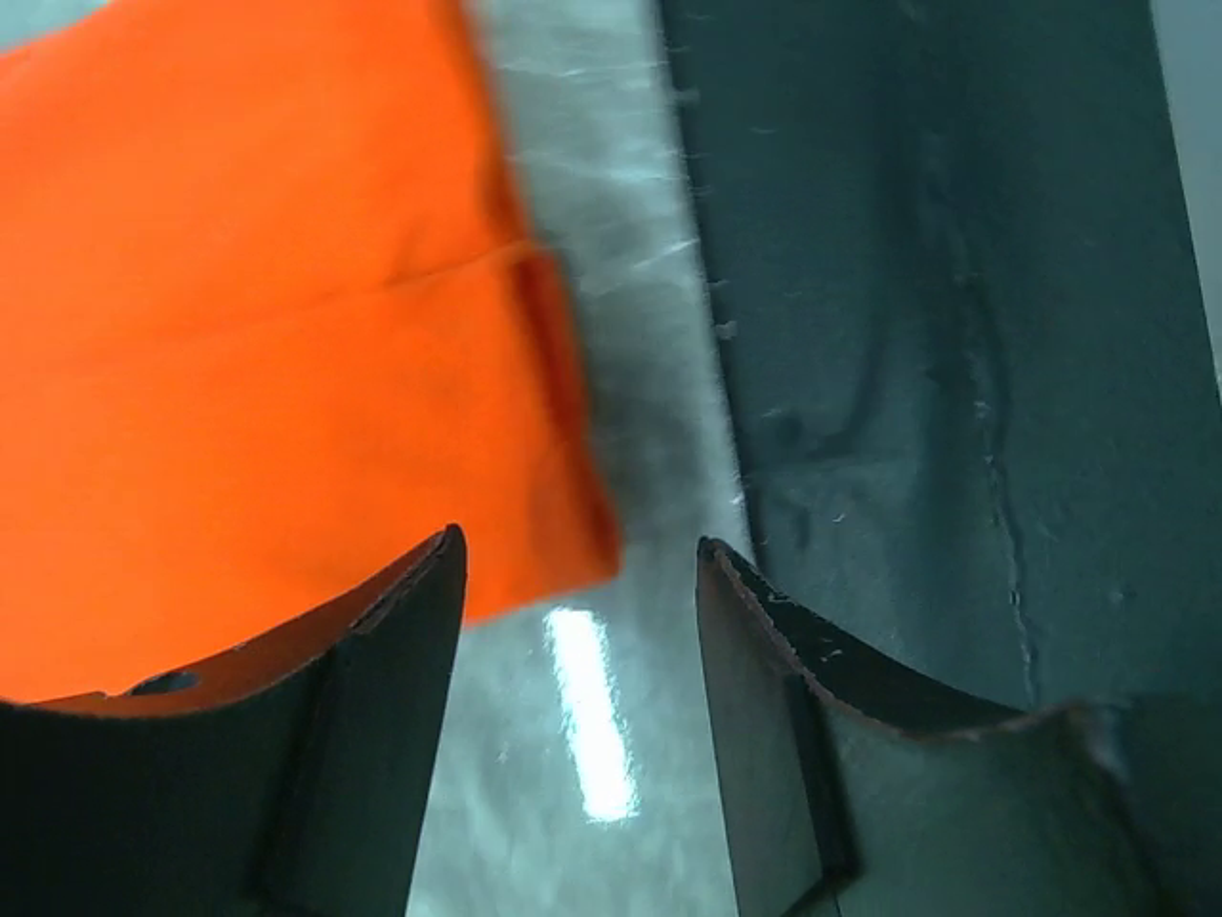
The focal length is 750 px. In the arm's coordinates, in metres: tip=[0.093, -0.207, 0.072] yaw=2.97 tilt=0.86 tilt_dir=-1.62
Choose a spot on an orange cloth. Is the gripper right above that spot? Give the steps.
Orange cloth: at (291, 354)
Where the gripper would land: (618, 521)
Offset right in the image ≈ -0.095 m
Offset up in the image ≈ 0.046 m
Image right, in the arm's axes = (cos(yaw), sin(yaw)) = (cos(2.97), sin(2.97)) = (-0.985, 0.171)
Image up, in the arm's axes = (-sin(yaw), cos(yaw)) = (-0.171, -0.985)
Move = offset right × image right + offset up × image up = -0.095 × (-0.985, 0.171) + 0.046 × (-0.171, -0.985) = (0.086, -0.062) m
New position = tip + move = (0.093, -0.207) + (0.086, -0.062) = (0.179, -0.269) m
Length of the move = √(0.086² + (-0.062)²) = 0.106 m
Lined up (within 0.02 m)? 0.106 ≥ 0.02, so no
